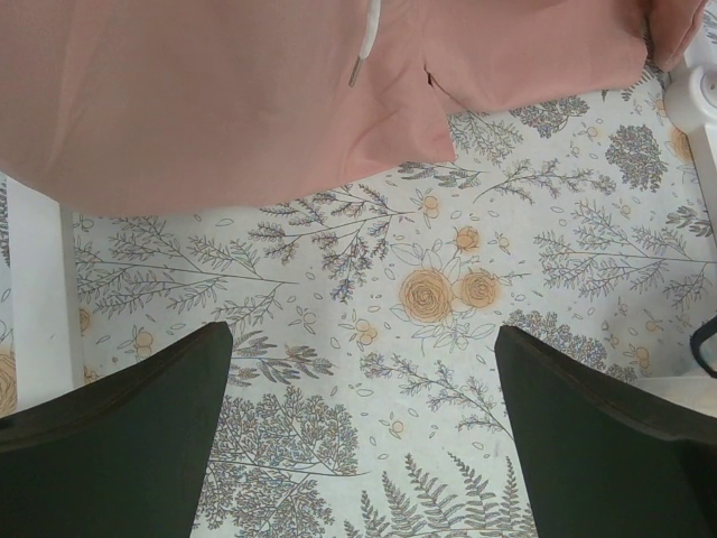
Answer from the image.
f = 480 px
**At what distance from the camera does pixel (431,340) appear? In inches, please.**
Roughly 13.4 in.

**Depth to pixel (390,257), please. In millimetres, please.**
Roughly 349 mm.

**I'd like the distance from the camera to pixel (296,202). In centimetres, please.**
Roughly 34.6 cm.

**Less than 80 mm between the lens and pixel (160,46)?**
No.

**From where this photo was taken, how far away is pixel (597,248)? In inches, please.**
Roughly 14.9 in.

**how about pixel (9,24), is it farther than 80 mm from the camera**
Yes.

